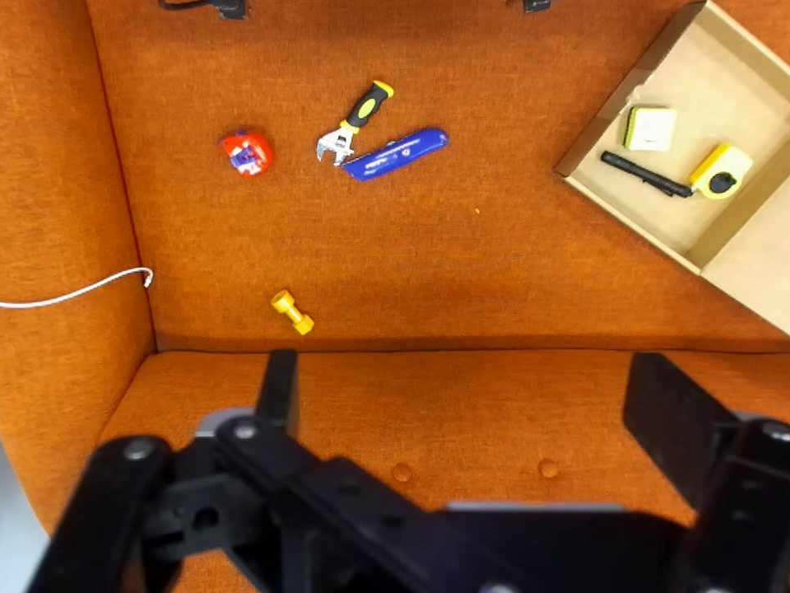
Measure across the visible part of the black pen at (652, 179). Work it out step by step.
Real size ≈ 13.5 cm
Edge pixels: (600, 156), (690, 196)
Size in the image = √((690 − 600)² + (196 − 156)²) = 98 px
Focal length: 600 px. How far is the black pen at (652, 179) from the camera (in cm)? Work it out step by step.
Distance = focal length × real size / size in the image = 600 × 13.5 / 98 = 82.7 cm
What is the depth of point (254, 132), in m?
0.791
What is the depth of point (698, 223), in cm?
83.6
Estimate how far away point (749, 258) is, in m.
0.783
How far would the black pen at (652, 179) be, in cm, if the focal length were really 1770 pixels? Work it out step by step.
Distance = focal length × real size / size in the image = 1770 × 13.5 / 98 = 243.8 cm
